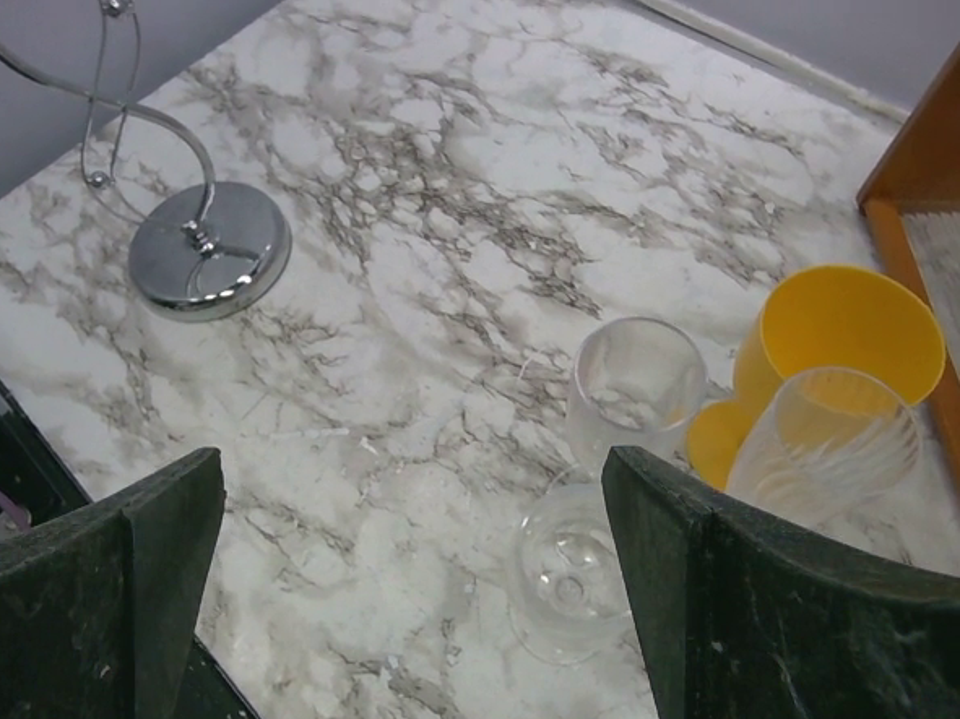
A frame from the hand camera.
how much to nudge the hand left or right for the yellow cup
right by 0.211 m

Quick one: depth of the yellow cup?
0.329 m

